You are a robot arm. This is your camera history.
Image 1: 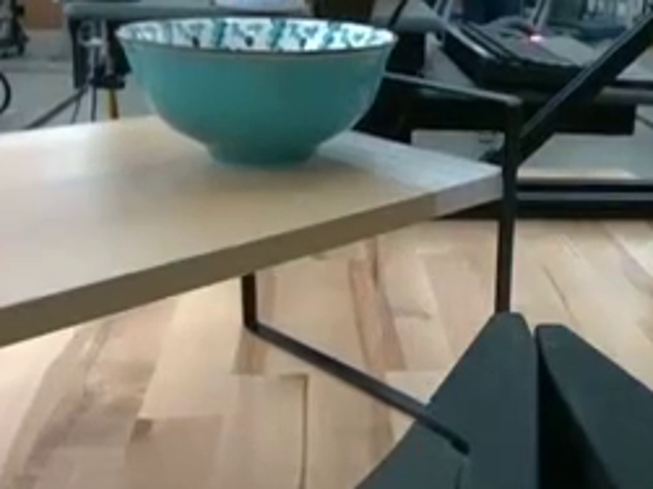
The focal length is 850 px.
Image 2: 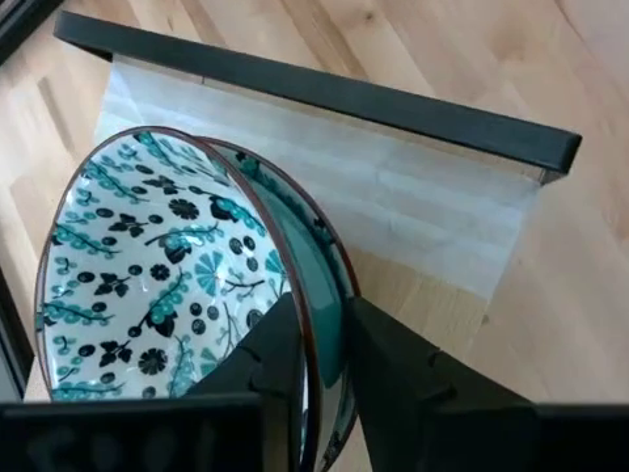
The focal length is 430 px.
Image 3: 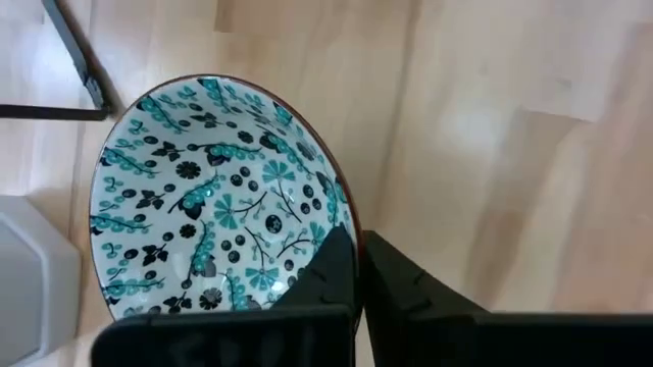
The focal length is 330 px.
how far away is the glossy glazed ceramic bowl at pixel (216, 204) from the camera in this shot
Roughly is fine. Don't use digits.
One hundred fifty-seven millimetres

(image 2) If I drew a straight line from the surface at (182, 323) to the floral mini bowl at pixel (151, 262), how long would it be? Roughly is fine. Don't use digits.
Twenty-six millimetres

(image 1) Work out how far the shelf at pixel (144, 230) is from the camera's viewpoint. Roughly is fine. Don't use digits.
Three hundred nine millimetres

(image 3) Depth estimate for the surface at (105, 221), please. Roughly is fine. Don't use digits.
One hundred forty millimetres

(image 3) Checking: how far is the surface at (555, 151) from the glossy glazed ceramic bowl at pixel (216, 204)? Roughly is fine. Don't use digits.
One hundred seventy-one millimetres

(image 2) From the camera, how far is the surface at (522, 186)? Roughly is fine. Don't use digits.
One hundred fifty-two millimetres

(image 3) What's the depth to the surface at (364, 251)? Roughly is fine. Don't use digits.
Eighty-eight millimetres

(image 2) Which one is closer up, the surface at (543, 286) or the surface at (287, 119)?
The surface at (287, 119)

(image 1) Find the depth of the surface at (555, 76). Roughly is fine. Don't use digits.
Eight hundred seventy-two millimetres

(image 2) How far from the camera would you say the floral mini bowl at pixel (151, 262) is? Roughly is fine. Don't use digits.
One hundred fifty-seven millimetres

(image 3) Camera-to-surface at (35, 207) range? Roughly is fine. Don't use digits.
Two hundred thirty-eight millimetres

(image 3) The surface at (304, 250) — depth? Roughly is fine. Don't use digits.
One hundred fifty millimetres

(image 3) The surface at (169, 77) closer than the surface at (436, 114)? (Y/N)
N

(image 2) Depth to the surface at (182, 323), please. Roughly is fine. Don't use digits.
One hundred fifty-eight millimetres

